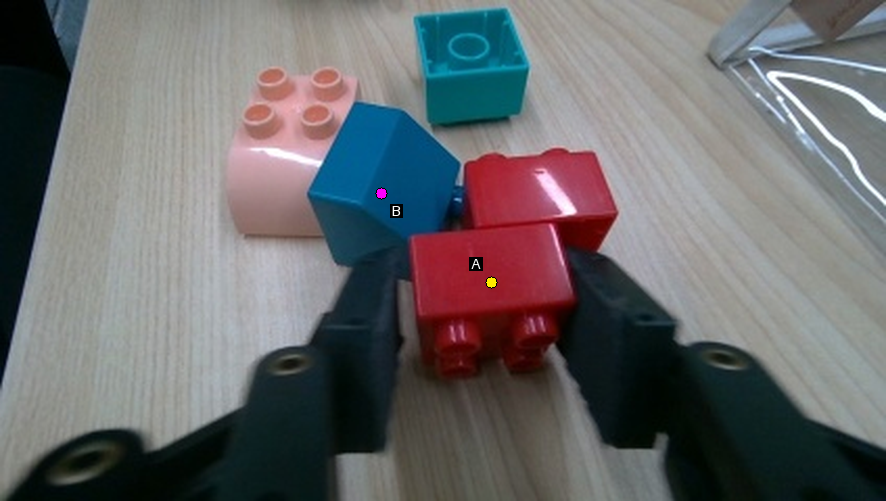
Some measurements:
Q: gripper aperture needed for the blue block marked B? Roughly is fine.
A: roughly 3 centimeters
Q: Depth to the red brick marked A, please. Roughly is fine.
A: roughly 9 centimeters
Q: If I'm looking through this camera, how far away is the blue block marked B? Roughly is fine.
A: roughly 10 centimeters
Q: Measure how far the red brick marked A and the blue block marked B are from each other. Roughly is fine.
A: roughly 3 centimeters
